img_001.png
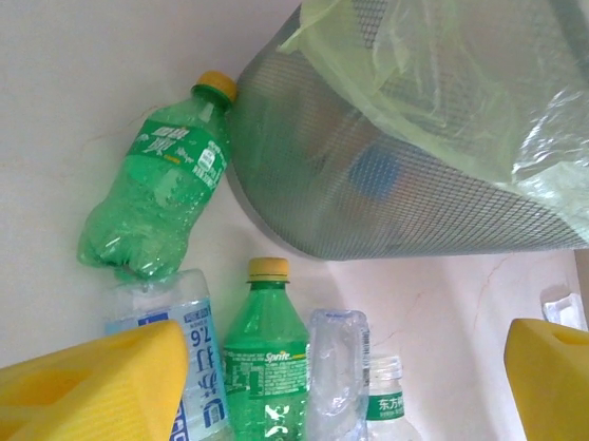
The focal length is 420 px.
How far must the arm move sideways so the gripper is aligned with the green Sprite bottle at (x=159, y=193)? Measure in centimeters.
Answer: That's 11.2 cm left.
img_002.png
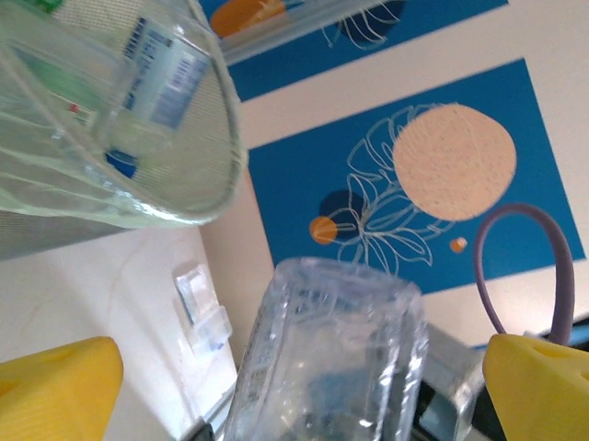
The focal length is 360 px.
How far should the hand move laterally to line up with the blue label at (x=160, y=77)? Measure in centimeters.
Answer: That's 11.6 cm left.
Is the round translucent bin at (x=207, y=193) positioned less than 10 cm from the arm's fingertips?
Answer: no
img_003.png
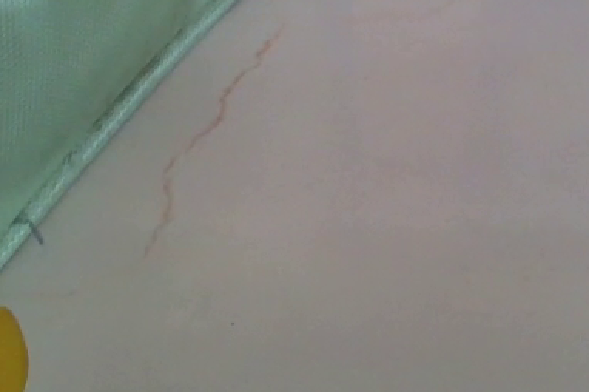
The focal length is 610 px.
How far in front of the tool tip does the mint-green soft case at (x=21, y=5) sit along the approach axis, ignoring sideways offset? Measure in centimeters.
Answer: Still 7.6 cm.
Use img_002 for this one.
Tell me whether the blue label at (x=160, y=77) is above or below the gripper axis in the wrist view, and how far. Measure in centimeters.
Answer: Estimate: 4.9 cm up.
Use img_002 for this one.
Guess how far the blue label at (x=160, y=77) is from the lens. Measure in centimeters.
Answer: About 30.1 cm.
